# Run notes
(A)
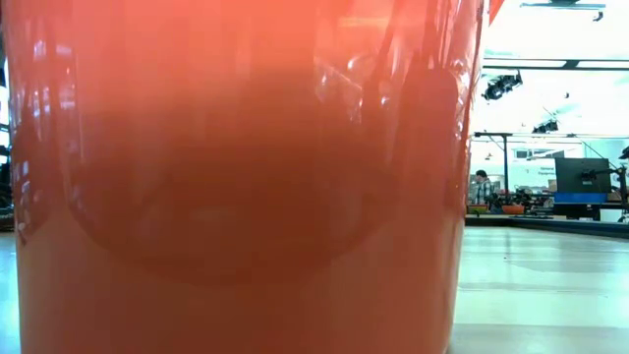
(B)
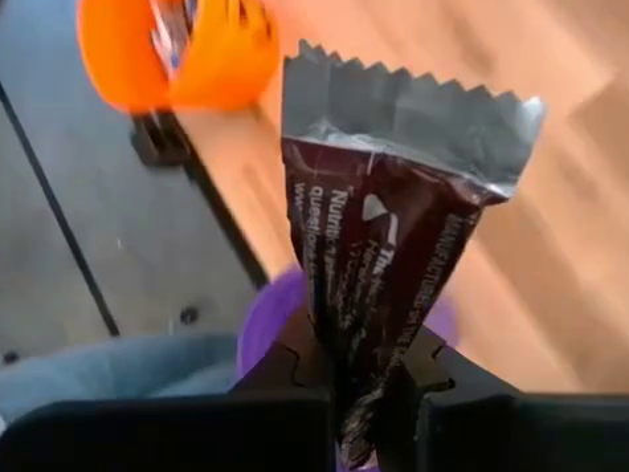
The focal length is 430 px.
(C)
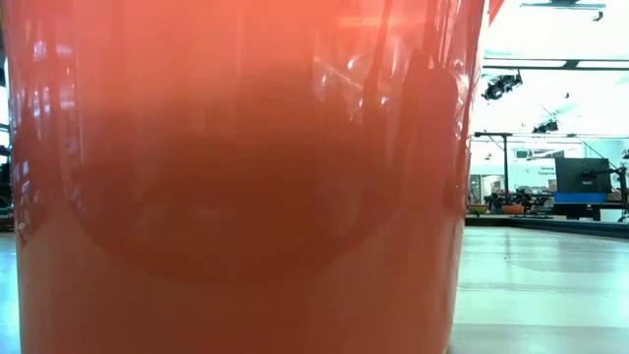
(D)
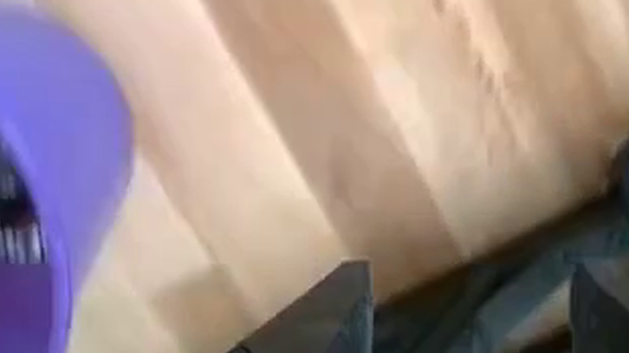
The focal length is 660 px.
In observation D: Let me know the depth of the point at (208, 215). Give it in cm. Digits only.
28.7
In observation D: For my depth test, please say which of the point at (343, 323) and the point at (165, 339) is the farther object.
point at (165, 339)
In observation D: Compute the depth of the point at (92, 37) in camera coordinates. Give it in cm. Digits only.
26.7
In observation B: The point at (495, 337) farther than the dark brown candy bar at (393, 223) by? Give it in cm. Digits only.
26.3
